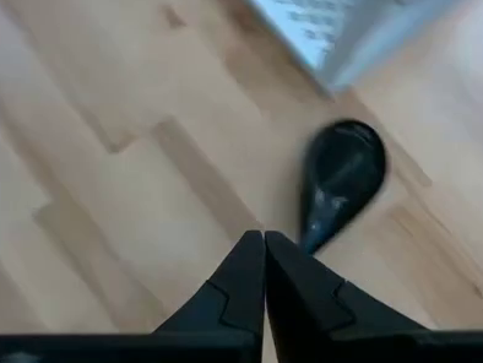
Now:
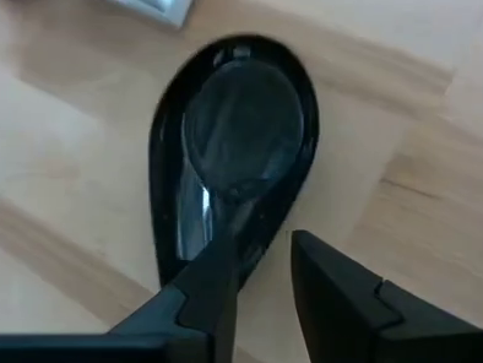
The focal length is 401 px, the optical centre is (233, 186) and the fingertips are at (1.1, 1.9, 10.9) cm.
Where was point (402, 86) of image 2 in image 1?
[413, 177]
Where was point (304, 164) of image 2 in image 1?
[369, 194]
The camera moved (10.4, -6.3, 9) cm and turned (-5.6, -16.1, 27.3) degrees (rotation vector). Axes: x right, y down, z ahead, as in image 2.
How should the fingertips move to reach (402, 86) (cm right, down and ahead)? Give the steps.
Match in image 1: (413, 177)
Lens distortion: small
Corrected for the turn = (413, 177) rotated by (5.6, 16.1, -27.3) degrees = (532, 4)
Shift in x = 532 - 402 = 130 px
Pixels from centre = 532 - 233 = 299 px
Depth = (focal length * move right - pixels from centre * move ahead) / shift = (401 * 10.4 - 299 * 9) / 130 = (4170.4 - 2691) / 130 = 1479.4 / 130 = 11.4 cm
Right of the camera = (x - centre x) * depth / focal length = (402 - 233) * 11.4 / 401 = 4.8 cm
Down from the camera = (y - centre y) * depth / focal length = (86 - 186) * 11.4 / 401 = -2.8 cm
Offset = (right, down, depth) - fingertips = (4.8, -2.8, 11.4) - (1.1, 1.9, 10.9) = (3.7, -4.7, 0.5) cm
Between the fingers? no
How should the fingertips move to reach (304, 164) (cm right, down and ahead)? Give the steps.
Match in image 1: (369, 194)
Lens distortion: small
Corrected for the turn = (369, 194) rotated by (5.6, 16.1, -27.3) degrees = (486, 51)
Shift in x = 486 - 304 = 182 px
Pixels from centre = 486 - 233 = 253 px
Depth = (focal length * move right - pixels from centre * move ahead) / shift = (401 * 10.4 - 253 * 9) / 182 = (4170.4 - 2277) / 182 = 1893.4 / 182 = 10.4 cm
Right of the camera = (x - centre x) * depth / focal length = (304 - 233) * 10.4 / 401 = 1.8 cm
Down from the camera = (y - centre y) * depth / focal length = (164 - 186) * 10.4 / 401 = -0.6 cm
Offset = (right, down, depth) - fingertips = (1.8, -0.6, 10.4) - (1.1, 1.9, 10.9) = (0.7, -2.5, -0.5) cm
Between the fingers? no
